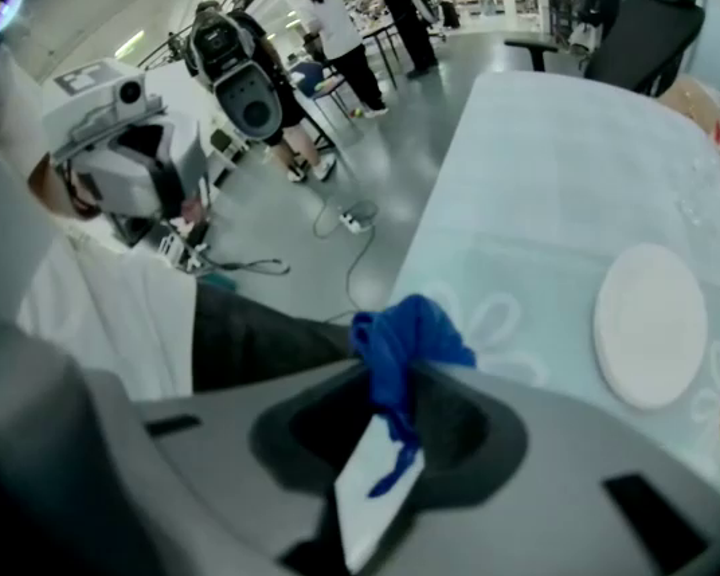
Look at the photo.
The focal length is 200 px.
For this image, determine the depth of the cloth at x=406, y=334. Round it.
11 centimetres

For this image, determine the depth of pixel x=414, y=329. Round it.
11 centimetres

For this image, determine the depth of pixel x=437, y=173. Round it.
112 centimetres

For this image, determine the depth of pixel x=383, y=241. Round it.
115 centimetres

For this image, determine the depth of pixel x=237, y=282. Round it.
177 centimetres

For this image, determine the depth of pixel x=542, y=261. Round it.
15 centimetres

